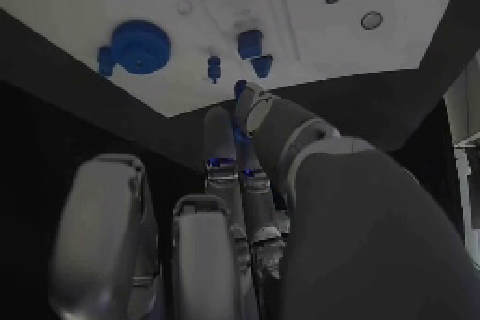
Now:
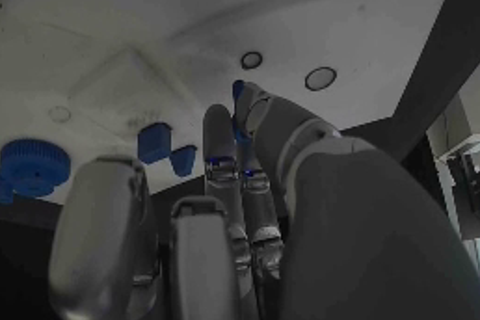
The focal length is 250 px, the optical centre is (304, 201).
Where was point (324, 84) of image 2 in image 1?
[373, 25]
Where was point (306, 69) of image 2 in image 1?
[363, 12]
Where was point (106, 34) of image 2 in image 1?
out of view
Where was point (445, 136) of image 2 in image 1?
[466, 120]
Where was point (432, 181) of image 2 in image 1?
[448, 160]
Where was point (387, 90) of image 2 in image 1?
[416, 42]
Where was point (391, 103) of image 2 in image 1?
[418, 55]
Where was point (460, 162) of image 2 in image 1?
[478, 152]
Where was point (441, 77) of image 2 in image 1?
[458, 41]
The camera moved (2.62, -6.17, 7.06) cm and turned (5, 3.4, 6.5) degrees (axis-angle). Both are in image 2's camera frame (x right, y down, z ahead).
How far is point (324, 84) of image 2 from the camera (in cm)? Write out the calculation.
Same point in image 1: (373, 25)
Lens distortion: too large to triangulate
Depth by eye ≈ 17.0 cm
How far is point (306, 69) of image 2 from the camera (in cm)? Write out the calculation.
Same point in image 1: (363, 12)
Lens distortion: too large to triangulate
Depth by eye ≈ 14.9 cm
